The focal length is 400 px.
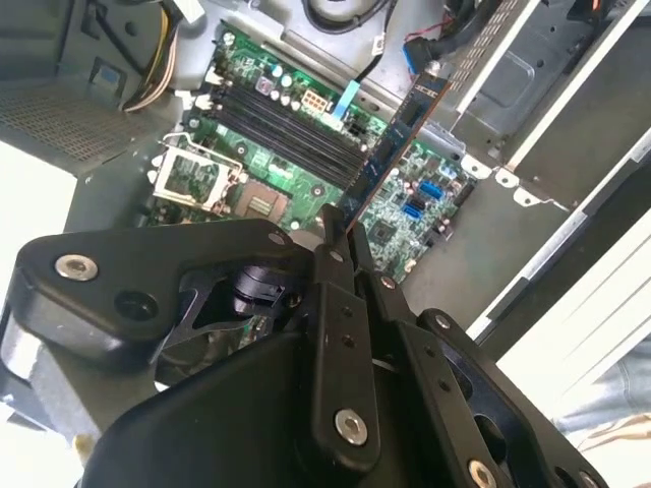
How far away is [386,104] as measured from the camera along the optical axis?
0.340 m

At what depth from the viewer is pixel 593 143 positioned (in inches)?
9.70

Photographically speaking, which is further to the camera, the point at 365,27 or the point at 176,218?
the point at 176,218

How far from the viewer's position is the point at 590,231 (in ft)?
0.693

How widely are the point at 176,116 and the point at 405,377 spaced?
0.326 m

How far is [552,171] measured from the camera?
0.274m

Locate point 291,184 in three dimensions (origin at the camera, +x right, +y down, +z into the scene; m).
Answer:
(-0.030, -0.053, 0.360)

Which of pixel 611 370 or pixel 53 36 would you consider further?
pixel 611 370

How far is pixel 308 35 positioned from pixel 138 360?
313 millimetres

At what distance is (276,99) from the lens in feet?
1.051

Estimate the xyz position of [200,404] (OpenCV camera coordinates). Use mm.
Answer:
(-19, 25, 63)

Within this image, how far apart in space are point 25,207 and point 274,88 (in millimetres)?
190

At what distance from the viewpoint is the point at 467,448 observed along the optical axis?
0.067 metres

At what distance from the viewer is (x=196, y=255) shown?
0.090 m

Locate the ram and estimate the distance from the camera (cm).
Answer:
[397, 142], 14.1 cm

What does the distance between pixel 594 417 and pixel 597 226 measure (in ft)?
2.675

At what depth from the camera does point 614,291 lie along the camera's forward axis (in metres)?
0.451

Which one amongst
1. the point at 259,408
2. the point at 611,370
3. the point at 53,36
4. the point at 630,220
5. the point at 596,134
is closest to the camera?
the point at 259,408
